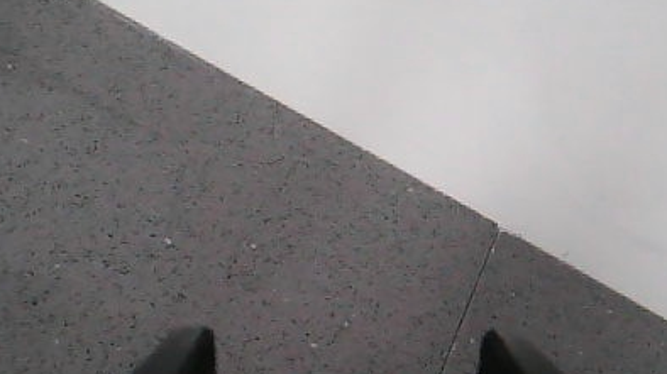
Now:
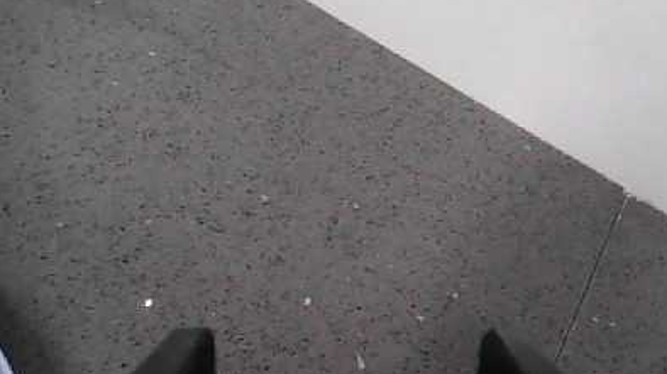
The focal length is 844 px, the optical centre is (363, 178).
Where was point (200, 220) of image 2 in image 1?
[106, 263]
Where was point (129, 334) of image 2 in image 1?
[38, 370]
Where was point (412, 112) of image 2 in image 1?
[305, 160]
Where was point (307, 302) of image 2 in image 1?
hidden
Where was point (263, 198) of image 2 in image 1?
[166, 242]
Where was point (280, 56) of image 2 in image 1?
[182, 113]
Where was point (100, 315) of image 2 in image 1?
[10, 353]
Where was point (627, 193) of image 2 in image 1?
[500, 228]
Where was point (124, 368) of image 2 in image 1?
out of view
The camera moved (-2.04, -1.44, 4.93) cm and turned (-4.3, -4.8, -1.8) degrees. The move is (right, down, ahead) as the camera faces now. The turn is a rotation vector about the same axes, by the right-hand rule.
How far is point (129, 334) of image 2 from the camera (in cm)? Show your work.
Same point in image 1: (38, 370)
Lens distortion: small
Without the rotation = (38, 370) rotated by (4.3, 4.8, 1.8) degrees = (116, 291)
Disparity in y = 291 - 334 = -43 px
Pixels from centre = 291 - 178 = 113 px
Depth = (focal length * move down - pixels from centre * move ahead) / disparity = (844 * (-1.44) - 113 * 4.93) / (-43) = (-1215.36 - 557.09) / (-43) = -1772.45 / (-43) = 41.2 cm
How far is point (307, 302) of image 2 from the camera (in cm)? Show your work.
Same point in image 1: hidden, so can't triangulate
Depth by eye ≈ 44.4 cm
